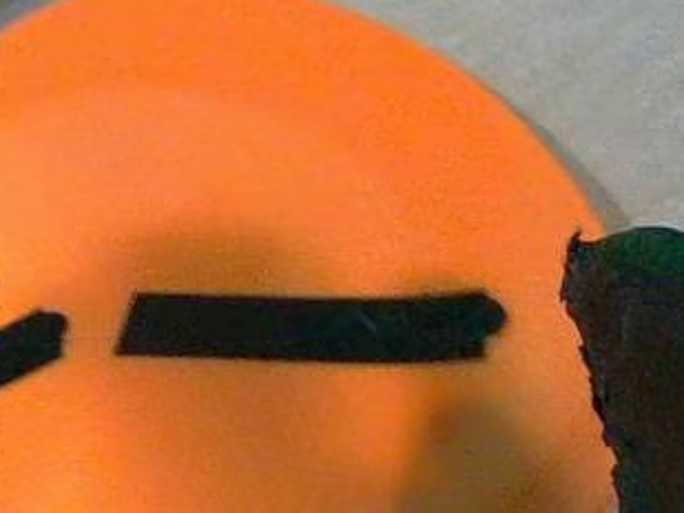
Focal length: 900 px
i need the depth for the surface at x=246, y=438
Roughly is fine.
That's 17 centimeters.
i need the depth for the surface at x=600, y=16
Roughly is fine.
That's 25 centimeters.
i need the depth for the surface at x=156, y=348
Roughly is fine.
That's 19 centimeters.
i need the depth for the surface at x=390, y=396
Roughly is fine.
That's 17 centimeters.
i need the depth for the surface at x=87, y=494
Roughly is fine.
That's 17 centimeters.
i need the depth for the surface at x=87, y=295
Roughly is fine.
That's 20 centimeters.
